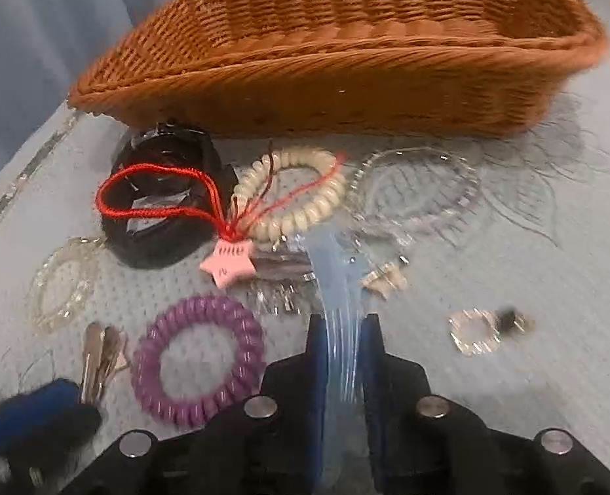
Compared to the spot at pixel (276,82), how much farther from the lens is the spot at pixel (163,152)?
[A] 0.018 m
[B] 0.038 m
[B]
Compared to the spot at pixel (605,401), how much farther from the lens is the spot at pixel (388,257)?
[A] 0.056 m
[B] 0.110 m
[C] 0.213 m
[A]
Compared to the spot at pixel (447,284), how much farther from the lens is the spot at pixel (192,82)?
0.024 m.
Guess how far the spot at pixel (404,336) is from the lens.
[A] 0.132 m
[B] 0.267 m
[A]
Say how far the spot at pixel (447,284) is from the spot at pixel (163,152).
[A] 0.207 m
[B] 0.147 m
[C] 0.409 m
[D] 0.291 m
[B]
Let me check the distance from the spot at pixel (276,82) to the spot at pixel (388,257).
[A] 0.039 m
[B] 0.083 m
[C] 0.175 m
[B]
